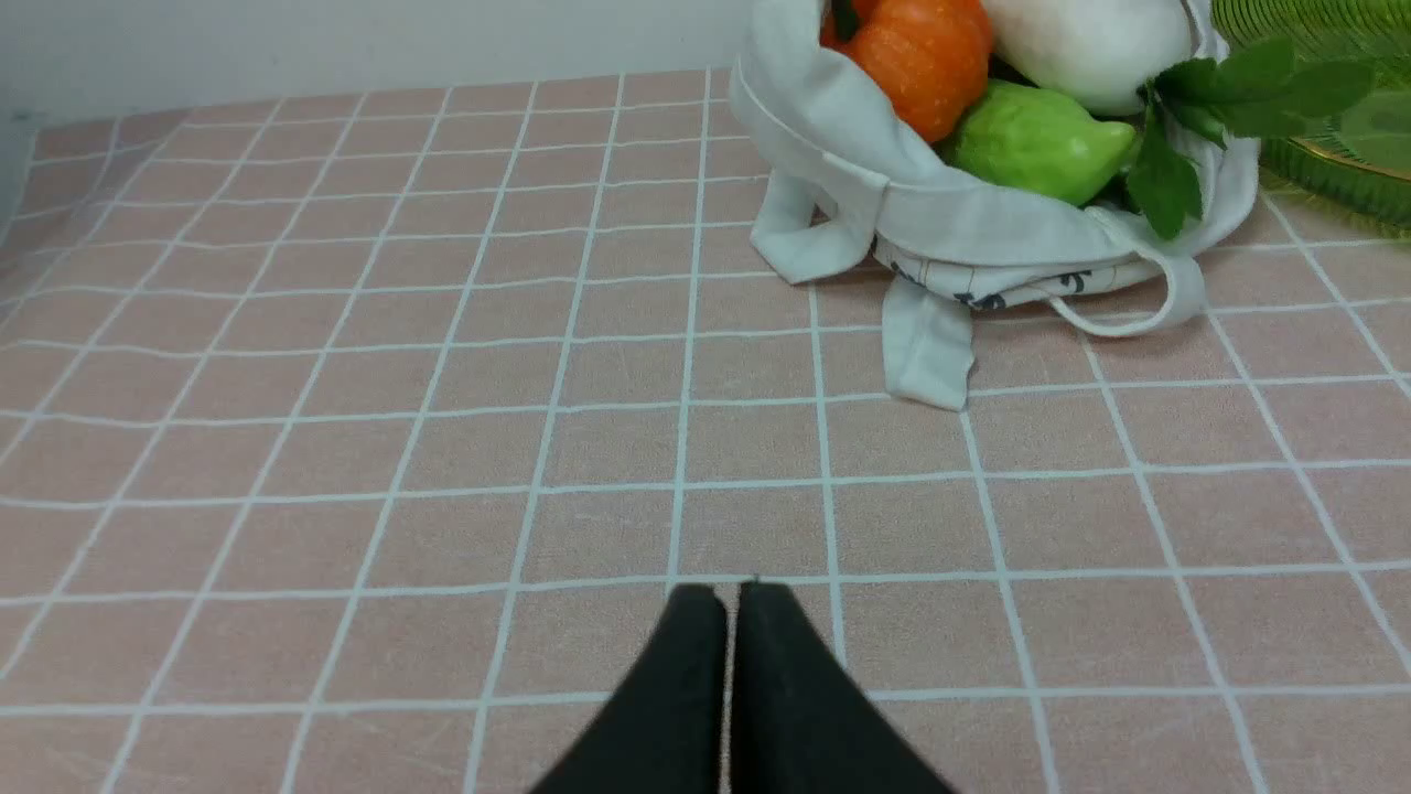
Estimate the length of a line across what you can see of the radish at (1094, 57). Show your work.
Real span ≈ 6.6 cm
Edge pixels: (1002, 57), (1189, 57)
Span in the image = 1189 − 1002 = 187 px
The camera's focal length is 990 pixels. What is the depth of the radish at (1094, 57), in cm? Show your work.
Distance = focal length × real span ÷ span in the image = 990 × 6.6 ÷ 187 = 34.9 cm
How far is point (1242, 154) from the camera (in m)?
0.363
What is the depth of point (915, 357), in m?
0.337
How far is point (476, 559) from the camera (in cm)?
29.8
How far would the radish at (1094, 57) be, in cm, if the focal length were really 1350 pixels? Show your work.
Distance = focal length × real span ÷ span in the image = 1350 × 6.6 ÷ 187 = 47.6 cm
